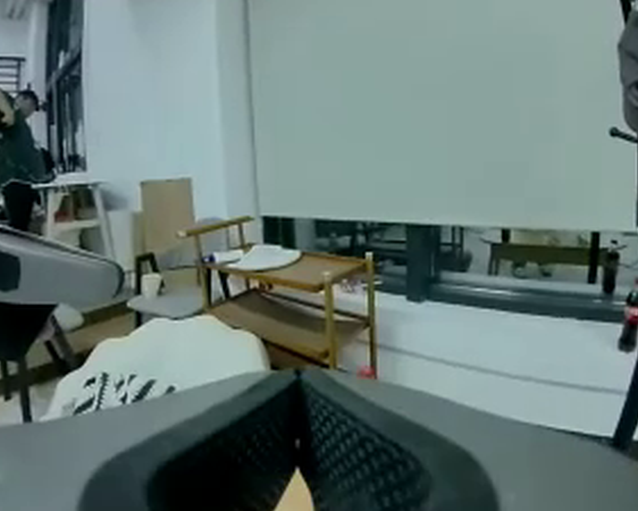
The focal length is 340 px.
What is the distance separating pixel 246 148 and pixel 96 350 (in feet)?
4.04

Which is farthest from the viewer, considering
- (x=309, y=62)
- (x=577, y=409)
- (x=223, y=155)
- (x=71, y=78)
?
(x=71, y=78)

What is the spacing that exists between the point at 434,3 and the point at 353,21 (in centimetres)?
37.7

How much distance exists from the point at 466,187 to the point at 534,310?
55.5 centimetres

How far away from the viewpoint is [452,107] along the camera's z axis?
3.795 feet

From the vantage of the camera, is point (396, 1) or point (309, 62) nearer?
point (396, 1)

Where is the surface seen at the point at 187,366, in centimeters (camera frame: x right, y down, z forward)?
(-45.2, 39.8, 115.1)

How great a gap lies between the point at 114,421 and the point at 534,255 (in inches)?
90.69

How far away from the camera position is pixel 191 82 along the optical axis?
1.71 m

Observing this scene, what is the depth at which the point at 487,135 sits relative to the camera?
111.5 cm

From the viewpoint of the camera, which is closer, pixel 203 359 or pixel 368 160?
pixel 203 359

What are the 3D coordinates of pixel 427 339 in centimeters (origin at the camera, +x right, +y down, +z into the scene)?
(40.5, 32.0, 126.8)

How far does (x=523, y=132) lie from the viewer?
1.04 m

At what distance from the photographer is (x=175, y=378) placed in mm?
1106

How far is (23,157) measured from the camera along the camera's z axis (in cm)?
205.7

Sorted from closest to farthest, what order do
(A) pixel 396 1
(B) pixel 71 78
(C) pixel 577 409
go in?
(C) pixel 577 409 → (A) pixel 396 1 → (B) pixel 71 78

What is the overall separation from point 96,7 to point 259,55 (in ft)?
7.61

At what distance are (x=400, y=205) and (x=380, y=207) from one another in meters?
0.10

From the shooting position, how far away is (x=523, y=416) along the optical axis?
108.0 cm

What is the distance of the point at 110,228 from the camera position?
2.39 m

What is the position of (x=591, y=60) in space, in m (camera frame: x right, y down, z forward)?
(0.895, -0.590, 0.834)

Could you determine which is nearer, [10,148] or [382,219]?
[382,219]

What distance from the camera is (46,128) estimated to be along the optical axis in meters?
4.73
